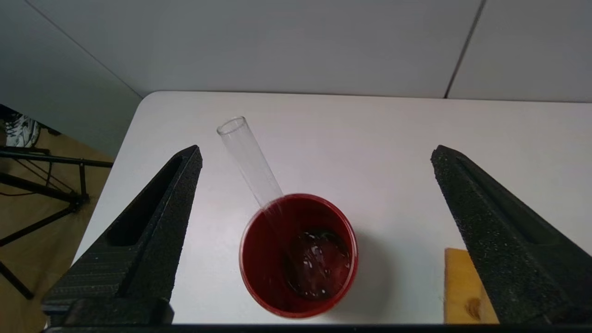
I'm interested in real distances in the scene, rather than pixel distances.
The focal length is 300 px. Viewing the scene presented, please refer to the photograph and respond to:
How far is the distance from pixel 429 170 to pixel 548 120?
12.4 cm

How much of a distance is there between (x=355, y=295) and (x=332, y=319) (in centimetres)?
2.9

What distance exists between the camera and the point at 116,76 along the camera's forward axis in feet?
1.34

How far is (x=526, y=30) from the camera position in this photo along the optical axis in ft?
0.74

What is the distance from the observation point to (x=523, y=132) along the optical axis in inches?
11.45

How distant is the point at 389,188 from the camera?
0.985 ft

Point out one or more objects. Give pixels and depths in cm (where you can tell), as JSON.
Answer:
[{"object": "dark red cup", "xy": [258, 259], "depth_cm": 23.1}, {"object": "empty clear tube", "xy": [245, 152]}]

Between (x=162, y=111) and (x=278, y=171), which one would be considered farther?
(x=162, y=111)

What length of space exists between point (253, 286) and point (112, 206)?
25.5cm

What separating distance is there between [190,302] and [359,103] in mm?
280

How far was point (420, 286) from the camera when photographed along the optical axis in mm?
261

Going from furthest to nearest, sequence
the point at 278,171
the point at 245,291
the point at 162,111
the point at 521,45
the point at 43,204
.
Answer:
the point at 43,204 → the point at 162,111 → the point at 278,171 → the point at 245,291 → the point at 521,45

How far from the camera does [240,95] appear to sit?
0.39 meters

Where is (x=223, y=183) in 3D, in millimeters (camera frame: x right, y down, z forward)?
(-80, 22, 344)

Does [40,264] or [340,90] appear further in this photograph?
[40,264]

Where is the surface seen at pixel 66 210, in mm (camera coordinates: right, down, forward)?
(-1015, 207, 1322)

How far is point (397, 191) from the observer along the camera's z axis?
0.30 meters

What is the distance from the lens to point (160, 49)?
33.3 cm
